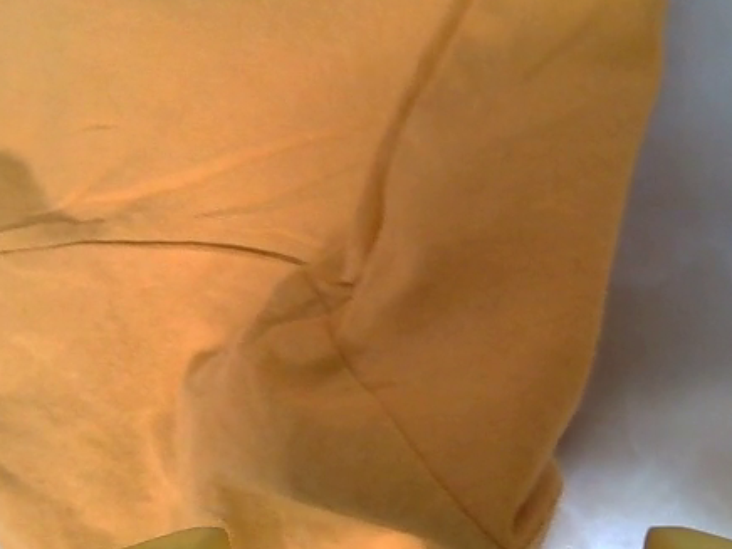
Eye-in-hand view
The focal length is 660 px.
Prompt: In this photo, does pixel (64, 410) lie less than 0.08 m from the point the shot was taken from?
Response: No.

Prompt: Give me the direct distance from pixel (700, 94) to pixel (608, 346).
Response: 0.051 m.

Prompt: Give me the depth of pixel (160, 353).
Response: 0.178 m.

Prompt: How far is pixel (64, 410) to pixel (120, 22)?
Response: 0.106 m.

Prompt: closest to cam between pixel (93, 350) and pixel (608, 346)?
Response: Pixel (608, 346).

